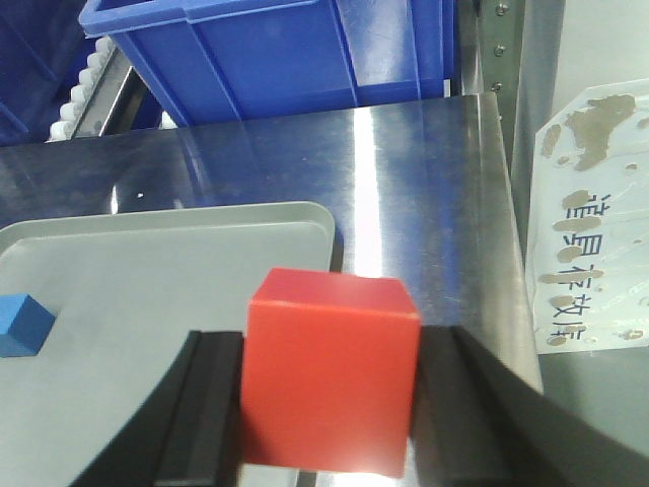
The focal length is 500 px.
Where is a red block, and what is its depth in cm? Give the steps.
Pixel: (332, 340)
Endpoints: (244, 363), (413, 380)
Apparent span = sqrt((413 - 244)^2 + (380 - 363)^2) = 170 px
Physical span ≈ 3.3 cm
Depth = focal length * physical span / apparent span = 500 * 3.3 / 170 = 9.7 cm
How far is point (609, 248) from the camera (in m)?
0.898
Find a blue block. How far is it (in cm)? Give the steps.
Pixel: (25, 322)
Endpoints: (27, 294), (27, 355)
Apparent span = 355 - 294 = 61 px
Physical span ≈ 4.6 cm
Depth = focal length * physical span / apparent span = 500 * 4.6 / 61 = 37.7 cm
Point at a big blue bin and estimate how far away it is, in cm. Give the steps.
Pixel: (217, 60)
Endpoints: (132, 62), (451, 62)
Apparent span = 451 - 132 = 319 px
Physical span ≈ 32.5 cm
Depth = focal length * physical span / apparent span = 500 * 32.5 / 319 = 50.9 cm
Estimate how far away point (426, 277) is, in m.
0.357
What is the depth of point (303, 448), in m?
0.101
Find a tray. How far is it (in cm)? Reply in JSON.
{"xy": [129, 281], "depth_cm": 42.0}
